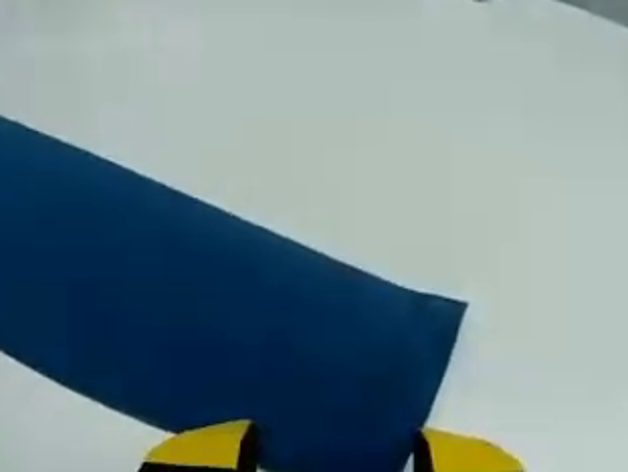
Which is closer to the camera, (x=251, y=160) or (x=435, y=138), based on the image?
(x=251, y=160)

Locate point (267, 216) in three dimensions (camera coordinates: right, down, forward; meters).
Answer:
(-0.022, -0.009, 0.205)

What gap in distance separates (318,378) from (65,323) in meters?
0.104

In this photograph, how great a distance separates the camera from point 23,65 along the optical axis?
33.6 centimetres

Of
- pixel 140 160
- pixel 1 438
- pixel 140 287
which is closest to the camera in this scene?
pixel 1 438

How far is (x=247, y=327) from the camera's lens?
0.519ft

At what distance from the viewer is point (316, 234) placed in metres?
0.198

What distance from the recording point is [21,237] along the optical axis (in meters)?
0.179

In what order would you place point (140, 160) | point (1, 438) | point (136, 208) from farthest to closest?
point (140, 160) > point (136, 208) > point (1, 438)

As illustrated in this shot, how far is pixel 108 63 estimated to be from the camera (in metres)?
0.326

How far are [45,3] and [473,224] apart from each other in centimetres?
70.8

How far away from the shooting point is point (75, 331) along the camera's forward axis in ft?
0.491

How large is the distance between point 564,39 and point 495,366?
1.872ft

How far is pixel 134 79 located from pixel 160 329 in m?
0.234

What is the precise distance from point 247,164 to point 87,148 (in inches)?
4.20

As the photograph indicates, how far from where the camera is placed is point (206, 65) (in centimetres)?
32.1

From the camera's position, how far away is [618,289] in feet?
0.604

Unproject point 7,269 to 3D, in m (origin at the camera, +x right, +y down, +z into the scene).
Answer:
(-0.146, 0.016, 0.165)

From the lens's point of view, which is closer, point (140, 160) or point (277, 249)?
point (277, 249)

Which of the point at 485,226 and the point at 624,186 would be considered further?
the point at 624,186

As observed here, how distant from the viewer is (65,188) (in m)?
0.206

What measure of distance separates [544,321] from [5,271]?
0.826 feet

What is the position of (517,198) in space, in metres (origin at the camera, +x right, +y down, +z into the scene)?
(0.118, -0.022, 0.228)
